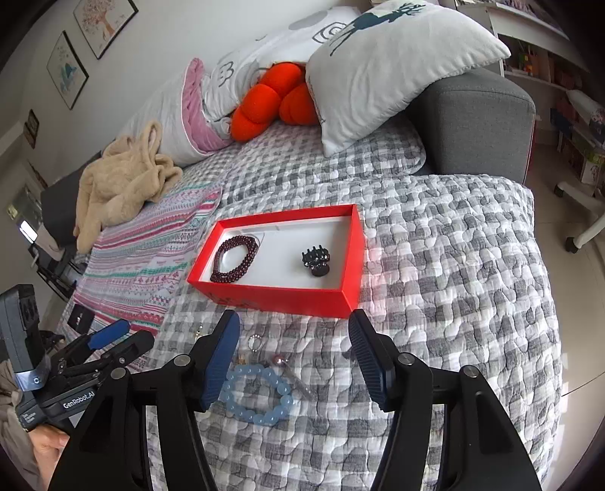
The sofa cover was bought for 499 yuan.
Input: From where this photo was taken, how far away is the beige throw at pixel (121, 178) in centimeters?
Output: approximately 81.6 cm
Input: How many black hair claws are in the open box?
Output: There is one black hair claw in the box.
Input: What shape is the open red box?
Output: Rectangular
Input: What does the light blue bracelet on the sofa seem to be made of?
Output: It seems to be made of round, slightly see-through beads.
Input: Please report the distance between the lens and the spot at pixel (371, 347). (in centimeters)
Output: approximately 8.2 cm
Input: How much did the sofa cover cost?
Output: 499 yuan
